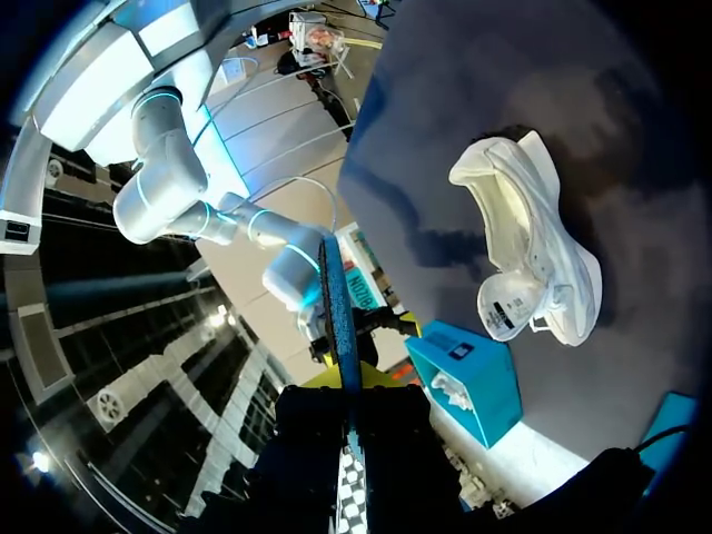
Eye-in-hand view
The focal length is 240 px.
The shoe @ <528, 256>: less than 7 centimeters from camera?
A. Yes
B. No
B
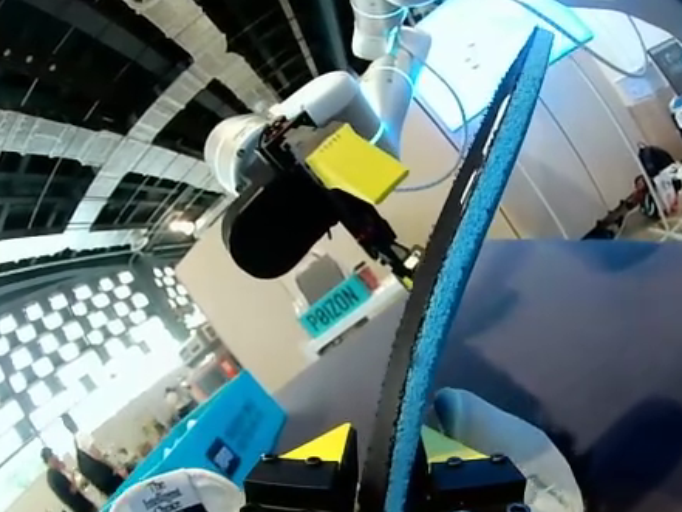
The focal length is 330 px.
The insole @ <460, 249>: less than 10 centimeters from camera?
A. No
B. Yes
B
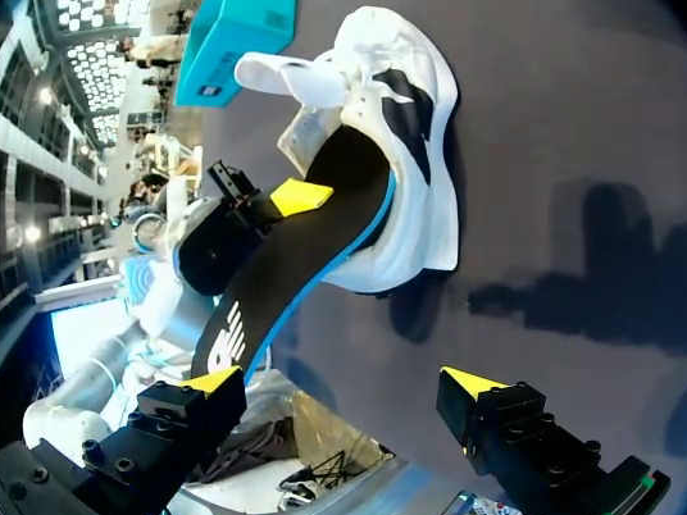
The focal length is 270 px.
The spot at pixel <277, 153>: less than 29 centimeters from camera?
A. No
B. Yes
A
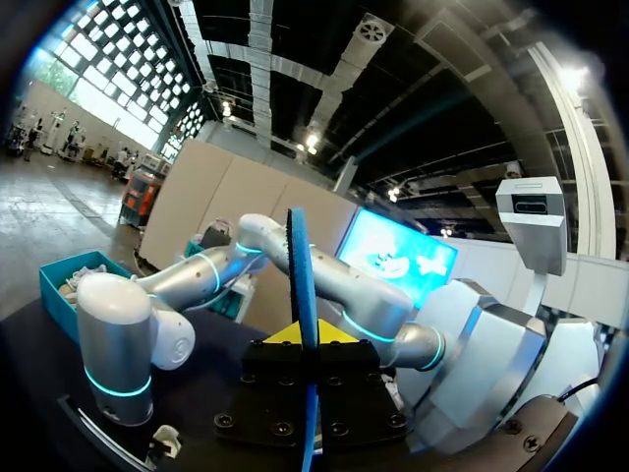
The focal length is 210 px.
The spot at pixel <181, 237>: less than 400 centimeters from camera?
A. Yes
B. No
A
